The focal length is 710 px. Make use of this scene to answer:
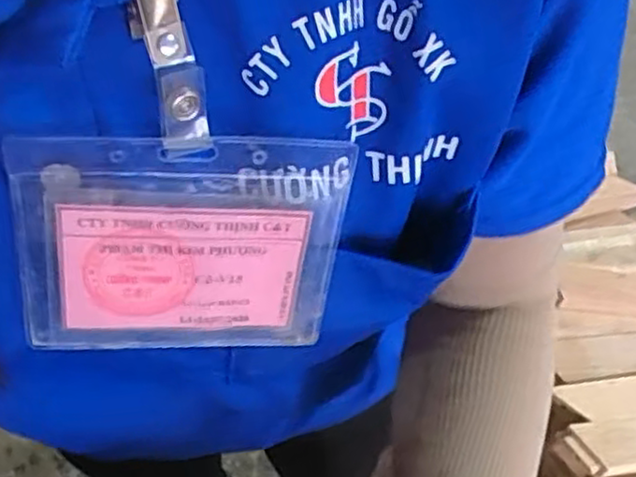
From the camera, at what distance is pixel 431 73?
21.0 cm

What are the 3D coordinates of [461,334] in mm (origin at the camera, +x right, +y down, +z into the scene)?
(71, 48, 354)

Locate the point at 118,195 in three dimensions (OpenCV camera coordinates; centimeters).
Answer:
(-6.0, -1.3, 21.0)

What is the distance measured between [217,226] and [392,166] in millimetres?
60

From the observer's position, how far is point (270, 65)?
204 mm

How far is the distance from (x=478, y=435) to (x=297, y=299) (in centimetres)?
13.7

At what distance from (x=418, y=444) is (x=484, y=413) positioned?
0.037m

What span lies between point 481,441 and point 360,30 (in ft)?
0.683

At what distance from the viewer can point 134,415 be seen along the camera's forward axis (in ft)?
1.171

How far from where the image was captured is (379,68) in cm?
21.9

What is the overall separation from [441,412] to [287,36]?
0.210 meters

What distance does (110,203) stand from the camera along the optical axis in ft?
0.693

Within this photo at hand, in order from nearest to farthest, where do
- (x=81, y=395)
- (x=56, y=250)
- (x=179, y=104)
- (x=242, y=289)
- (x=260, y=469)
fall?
(x=179, y=104), (x=56, y=250), (x=242, y=289), (x=81, y=395), (x=260, y=469)

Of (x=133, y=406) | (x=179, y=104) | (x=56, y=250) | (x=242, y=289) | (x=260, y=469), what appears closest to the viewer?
(x=179, y=104)

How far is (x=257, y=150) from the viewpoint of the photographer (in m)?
0.213

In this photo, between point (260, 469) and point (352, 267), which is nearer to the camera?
point (352, 267)

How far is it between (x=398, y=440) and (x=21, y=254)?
0.733 ft

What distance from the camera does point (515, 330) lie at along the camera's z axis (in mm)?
344

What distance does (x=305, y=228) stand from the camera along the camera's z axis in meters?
0.231

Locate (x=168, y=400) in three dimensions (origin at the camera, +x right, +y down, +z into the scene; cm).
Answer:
(-7.1, 7.7, 33.3)

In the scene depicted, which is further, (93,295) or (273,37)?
(93,295)

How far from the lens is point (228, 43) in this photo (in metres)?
0.198

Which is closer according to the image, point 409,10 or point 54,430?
point 409,10
